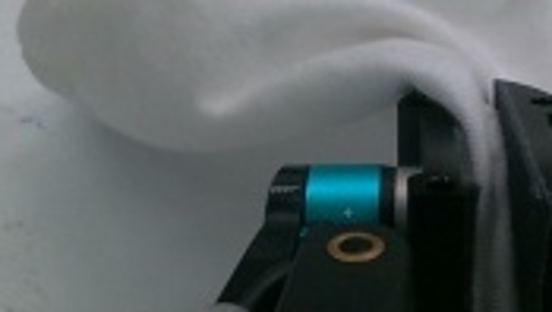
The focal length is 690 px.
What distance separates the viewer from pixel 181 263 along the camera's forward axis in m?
0.187

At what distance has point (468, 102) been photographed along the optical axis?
0.101 m

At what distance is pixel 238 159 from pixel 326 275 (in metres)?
0.137

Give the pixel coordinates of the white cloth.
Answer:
(490, 174)

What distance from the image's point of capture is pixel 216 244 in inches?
7.48

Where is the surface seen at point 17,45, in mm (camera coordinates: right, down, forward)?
(-79, -35, 232)

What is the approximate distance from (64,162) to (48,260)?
0.101ft

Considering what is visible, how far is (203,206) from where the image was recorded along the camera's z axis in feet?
0.647

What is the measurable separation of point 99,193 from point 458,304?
0.135 m

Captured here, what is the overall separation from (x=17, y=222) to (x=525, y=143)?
14.6cm

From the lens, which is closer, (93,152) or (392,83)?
(392,83)

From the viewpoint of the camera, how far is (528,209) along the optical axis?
84 mm

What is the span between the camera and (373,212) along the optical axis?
0.287ft

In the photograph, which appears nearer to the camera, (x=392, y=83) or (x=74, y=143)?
(x=392, y=83)

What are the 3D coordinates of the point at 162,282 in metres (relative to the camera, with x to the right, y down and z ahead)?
(-0.027, 0.032, 0.183)

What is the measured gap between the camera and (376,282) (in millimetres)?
69

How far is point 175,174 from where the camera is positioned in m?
0.204
